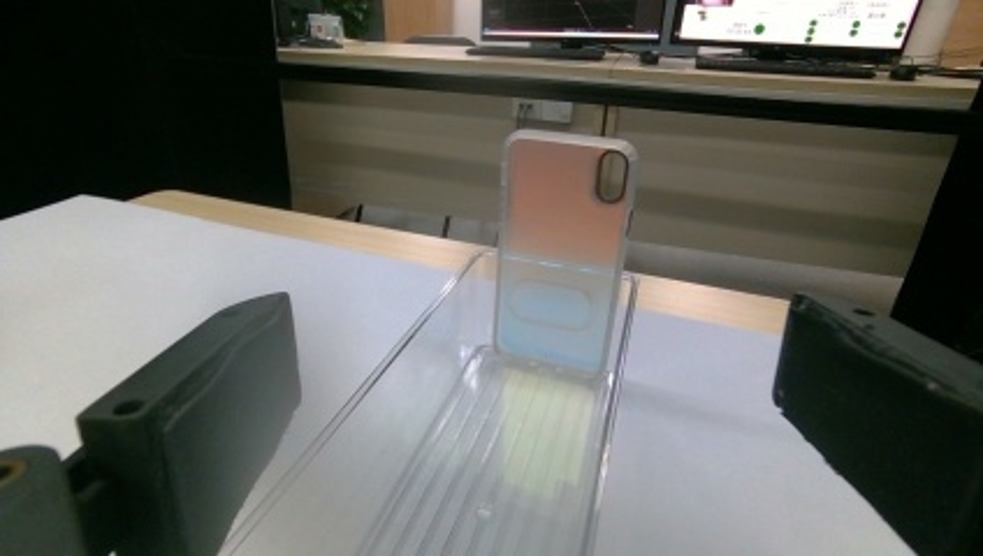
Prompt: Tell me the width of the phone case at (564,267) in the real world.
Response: Around 7.3 cm.

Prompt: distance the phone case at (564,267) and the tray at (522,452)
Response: Around 10.8 cm.

